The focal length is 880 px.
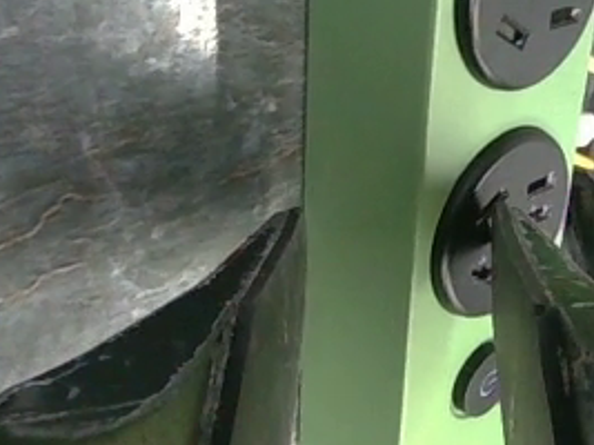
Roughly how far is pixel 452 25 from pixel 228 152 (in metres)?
0.044

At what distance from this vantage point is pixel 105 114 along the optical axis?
0.426ft

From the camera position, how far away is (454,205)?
14.3 centimetres

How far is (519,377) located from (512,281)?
0.014 meters

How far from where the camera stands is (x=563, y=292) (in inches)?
4.01

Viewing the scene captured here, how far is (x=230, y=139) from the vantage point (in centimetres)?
14.7

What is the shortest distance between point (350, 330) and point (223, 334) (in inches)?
2.77

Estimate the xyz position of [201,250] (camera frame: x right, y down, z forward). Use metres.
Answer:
(-0.016, 0.004, 0.153)

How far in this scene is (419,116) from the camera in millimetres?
133

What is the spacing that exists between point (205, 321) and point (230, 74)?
0.180 feet

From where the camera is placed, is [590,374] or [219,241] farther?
[219,241]

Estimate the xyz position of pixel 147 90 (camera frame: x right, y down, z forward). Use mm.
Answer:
(-22, -20, 133)

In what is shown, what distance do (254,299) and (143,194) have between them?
42 millimetres

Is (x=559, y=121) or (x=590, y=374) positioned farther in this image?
(x=559, y=121)

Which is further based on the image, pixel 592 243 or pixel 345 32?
pixel 592 243

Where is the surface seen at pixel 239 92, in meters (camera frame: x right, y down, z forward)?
(-0.009, -0.021, 0.144)

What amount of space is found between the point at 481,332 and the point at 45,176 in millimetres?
85

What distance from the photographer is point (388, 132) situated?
0.456 ft

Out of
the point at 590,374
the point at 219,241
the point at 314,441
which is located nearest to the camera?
the point at 590,374

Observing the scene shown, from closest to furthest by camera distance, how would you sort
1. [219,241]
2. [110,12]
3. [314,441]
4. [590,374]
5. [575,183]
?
[590,374] → [110,12] → [219,241] → [314,441] → [575,183]

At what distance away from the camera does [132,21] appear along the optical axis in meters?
0.126

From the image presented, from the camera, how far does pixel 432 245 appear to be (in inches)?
5.74

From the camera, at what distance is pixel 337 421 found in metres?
0.175
